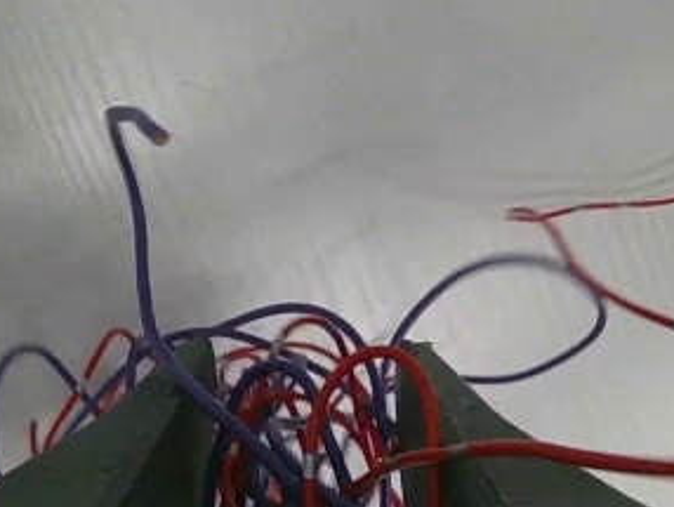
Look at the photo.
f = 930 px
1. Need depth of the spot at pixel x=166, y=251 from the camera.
about 8.0in
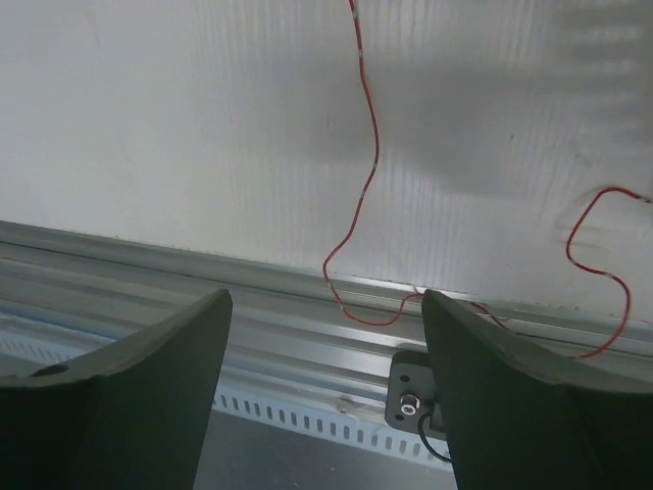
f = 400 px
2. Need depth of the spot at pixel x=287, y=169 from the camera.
about 8.2in
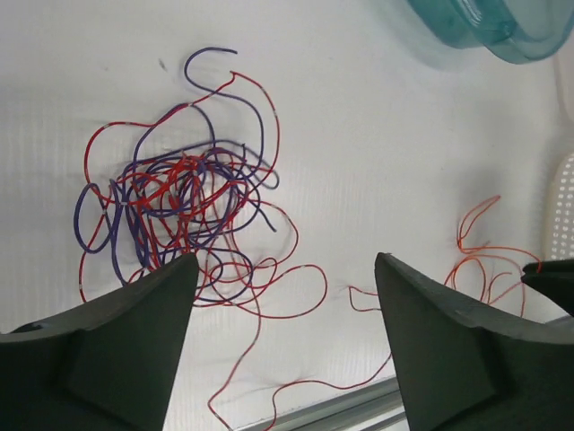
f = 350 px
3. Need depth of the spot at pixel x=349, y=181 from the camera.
about 12.2in
